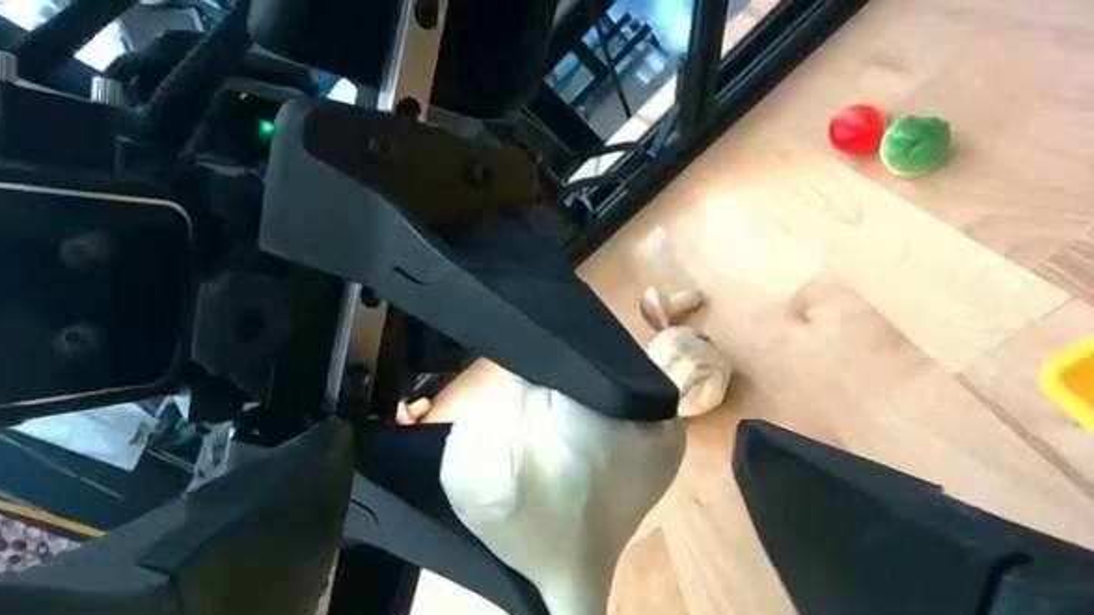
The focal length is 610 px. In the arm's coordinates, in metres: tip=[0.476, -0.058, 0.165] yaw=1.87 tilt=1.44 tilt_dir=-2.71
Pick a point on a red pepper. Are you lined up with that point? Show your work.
Red pepper: pixel (860, 122)
Where the gripper would land if lowered vertically: (558, 446)
Gap right in the picture ≈ 0.134 m
Gap up in the picture ≈ 0.261 m
Picture right, in the arm's axes = (cos(yaw), sin(yaw)) = (cos(1.87), sin(1.87)) = (-0.295, 0.956)
Picture up, in the arm's axes = (-sin(yaw), cos(yaw)) = (-0.956, -0.295)
Move = gap right · picture right + gap up · picture up = 0.134 · (-0.295, 0.956) + 0.261 · (-0.956, -0.295) = (-0.289, 0.051) m
Goal = tip + move = (0.476, -0.058) + (-0.289, 0.051) = (0.187, -0.007) m
Length of the move = √((-0.289)² + 0.051²) = 0.293 m
Lined up (within 0.02 m)? 0.293 ≥ 0.02, so no
